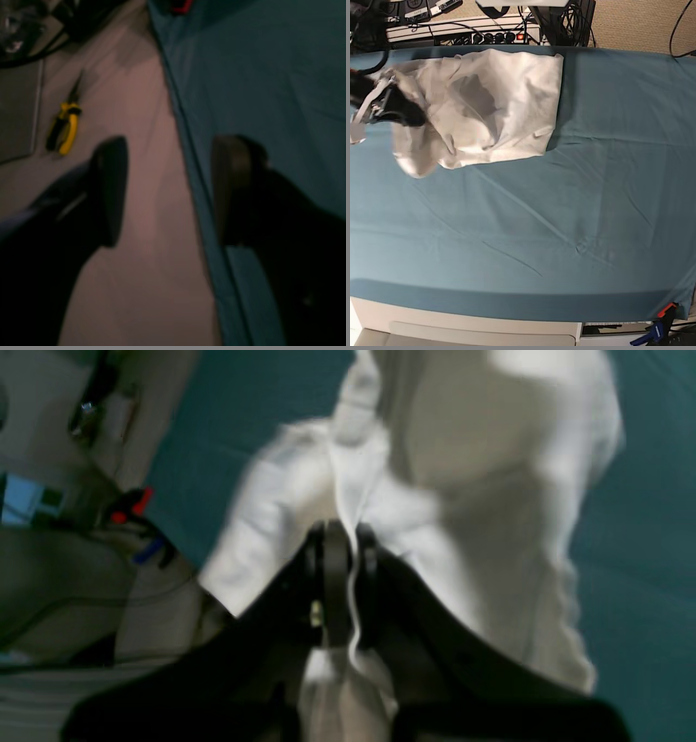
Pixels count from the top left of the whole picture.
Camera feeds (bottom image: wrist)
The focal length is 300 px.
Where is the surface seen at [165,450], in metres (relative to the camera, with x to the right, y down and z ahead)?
(-0.333, -0.173, 0.539)

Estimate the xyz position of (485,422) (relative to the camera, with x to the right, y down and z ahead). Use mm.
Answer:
(89, -80, 194)

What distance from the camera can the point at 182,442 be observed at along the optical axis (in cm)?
50.6

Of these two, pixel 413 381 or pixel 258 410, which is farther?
pixel 258 410

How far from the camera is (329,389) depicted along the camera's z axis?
32.1 cm

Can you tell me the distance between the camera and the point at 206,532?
0.392m

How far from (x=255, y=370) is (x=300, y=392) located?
0.126 metres

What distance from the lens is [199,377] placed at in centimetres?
53.1

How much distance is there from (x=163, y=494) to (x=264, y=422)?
24.9cm

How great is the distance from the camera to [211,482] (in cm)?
41.7

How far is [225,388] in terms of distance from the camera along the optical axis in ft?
1.523

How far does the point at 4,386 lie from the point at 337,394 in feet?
4.302

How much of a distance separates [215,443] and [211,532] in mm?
145

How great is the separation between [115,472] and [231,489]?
510mm

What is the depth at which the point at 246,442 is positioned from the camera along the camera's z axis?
0.394m

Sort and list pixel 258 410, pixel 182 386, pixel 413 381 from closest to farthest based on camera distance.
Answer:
1. pixel 413 381
2. pixel 258 410
3. pixel 182 386

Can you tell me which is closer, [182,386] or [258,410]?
[258,410]

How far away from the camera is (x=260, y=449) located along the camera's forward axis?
36.8 cm

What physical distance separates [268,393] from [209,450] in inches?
5.08

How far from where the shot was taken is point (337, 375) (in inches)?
12.60

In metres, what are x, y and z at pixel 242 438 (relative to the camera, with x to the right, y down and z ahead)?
(-0.143, -0.144, 0.399)

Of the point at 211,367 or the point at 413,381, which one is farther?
the point at 211,367

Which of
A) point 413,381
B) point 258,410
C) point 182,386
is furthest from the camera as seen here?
point 182,386
